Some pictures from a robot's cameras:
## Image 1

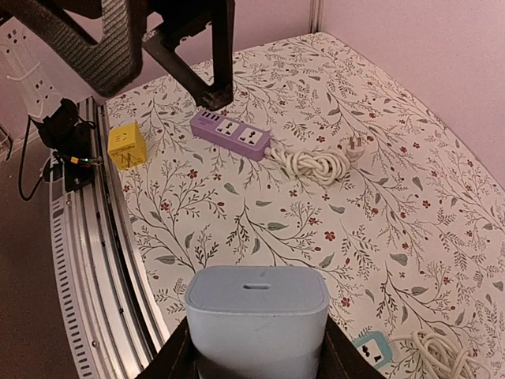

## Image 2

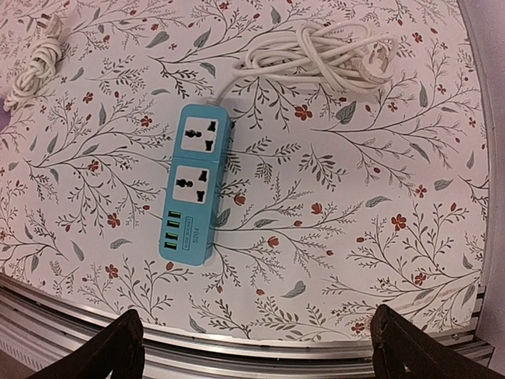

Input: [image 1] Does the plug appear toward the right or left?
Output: Right.
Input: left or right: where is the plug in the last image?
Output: Left.
